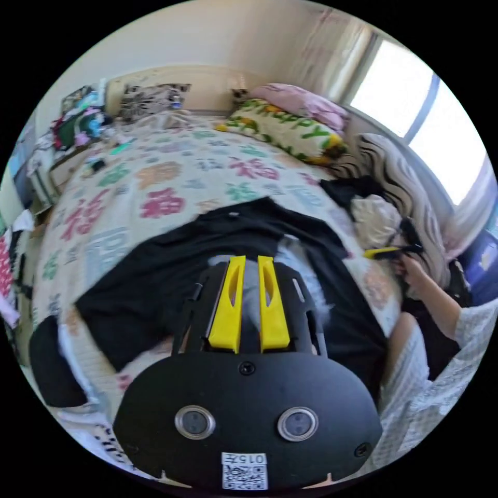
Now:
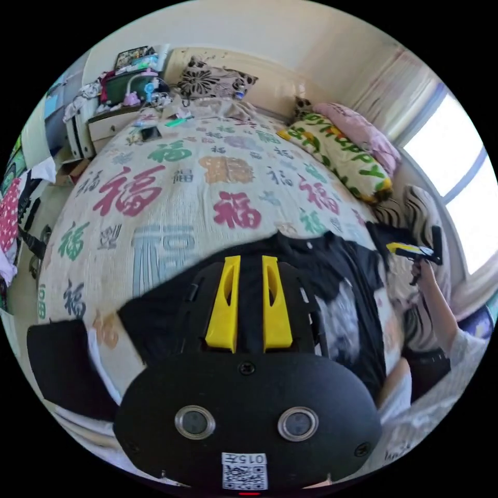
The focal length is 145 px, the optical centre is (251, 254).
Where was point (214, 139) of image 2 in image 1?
[151, 152]
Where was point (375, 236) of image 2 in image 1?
[332, 191]
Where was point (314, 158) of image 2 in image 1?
[255, 139]
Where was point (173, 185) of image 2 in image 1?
[112, 200]
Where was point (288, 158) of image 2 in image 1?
[222, 146]
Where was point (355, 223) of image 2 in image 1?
[302, 184]
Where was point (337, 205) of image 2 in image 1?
[277, 172]
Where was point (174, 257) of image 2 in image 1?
[111, 253]
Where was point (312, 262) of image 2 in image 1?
[237, 227]
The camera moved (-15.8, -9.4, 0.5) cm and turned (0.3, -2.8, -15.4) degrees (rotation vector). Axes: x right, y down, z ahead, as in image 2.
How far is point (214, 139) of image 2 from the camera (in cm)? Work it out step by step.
In image 1: (151, 152)
Lens distortion: too large to triangulate
Estimated depth ≈ 52.3 cm
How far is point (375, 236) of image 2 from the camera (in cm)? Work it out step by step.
In image 1: (332, 191)
Lens distortion: too large to triangulate
Estimated depth ≈ 60.7 cm
